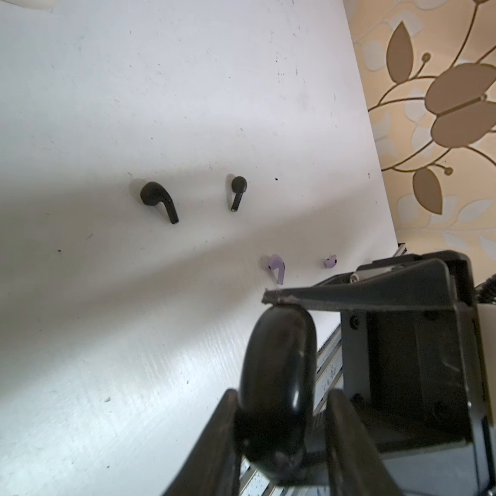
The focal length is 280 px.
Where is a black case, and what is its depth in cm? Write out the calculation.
Position in the image: (276, 365)
Opposite edges: (238, 388), (312, 395)
Size in the image = √((312 − 238)² + (395 − 388)²) = 74 px
True size ≈ 2.1 cm
Distance from the camera = focal length × true size / size in the image = 280 × 2.1 / 74 = 7.9 cm
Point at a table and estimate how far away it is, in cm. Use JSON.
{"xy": [18, 301], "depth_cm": 14.1}
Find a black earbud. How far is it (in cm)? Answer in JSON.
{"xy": [157, 201], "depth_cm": 19.9}
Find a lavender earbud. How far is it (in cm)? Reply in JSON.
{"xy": [278, 264], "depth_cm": 29.0}
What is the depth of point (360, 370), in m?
0.15
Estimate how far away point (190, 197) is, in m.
0.23
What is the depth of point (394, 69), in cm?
63.6
